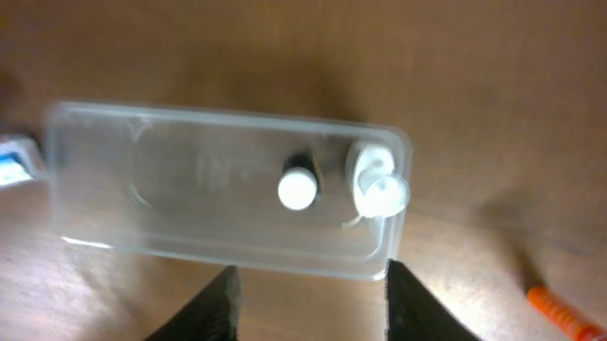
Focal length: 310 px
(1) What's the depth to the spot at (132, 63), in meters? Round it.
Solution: 0.36
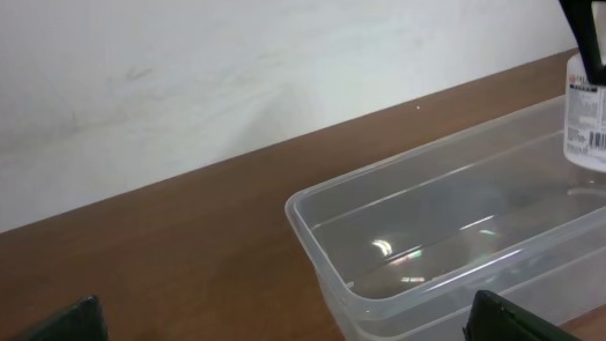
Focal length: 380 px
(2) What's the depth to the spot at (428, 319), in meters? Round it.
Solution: 0.20
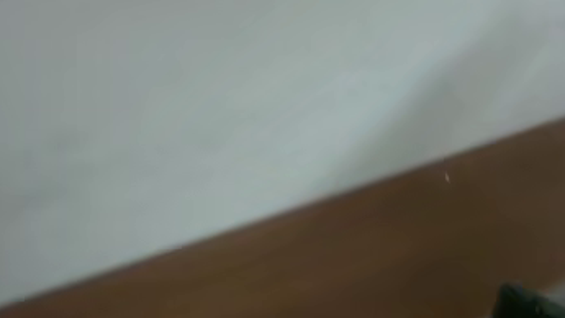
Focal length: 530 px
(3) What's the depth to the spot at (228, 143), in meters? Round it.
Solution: 0.61
